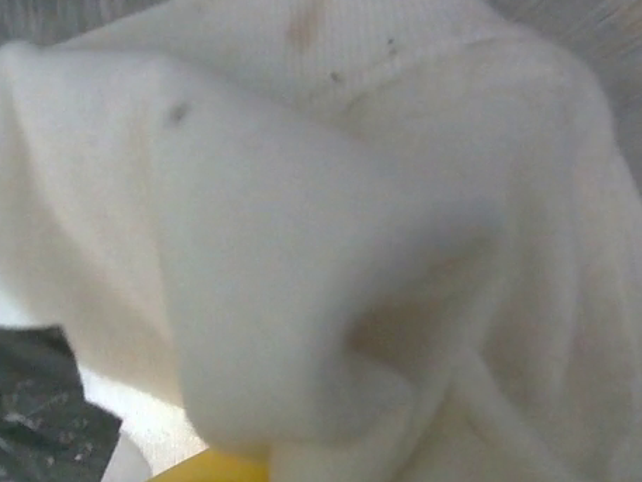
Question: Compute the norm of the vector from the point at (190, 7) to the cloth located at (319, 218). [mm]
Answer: Roughly 48 millimetres.

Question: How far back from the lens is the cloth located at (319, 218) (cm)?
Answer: I'd estimate 6.2 centimetres.

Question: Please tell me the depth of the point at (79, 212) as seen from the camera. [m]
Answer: Depth: 0.068 metres.

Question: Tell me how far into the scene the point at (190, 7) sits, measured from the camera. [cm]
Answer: It's about 8.8 centimetres away.

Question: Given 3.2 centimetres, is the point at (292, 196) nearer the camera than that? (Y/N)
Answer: N

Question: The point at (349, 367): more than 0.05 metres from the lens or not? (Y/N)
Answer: Y

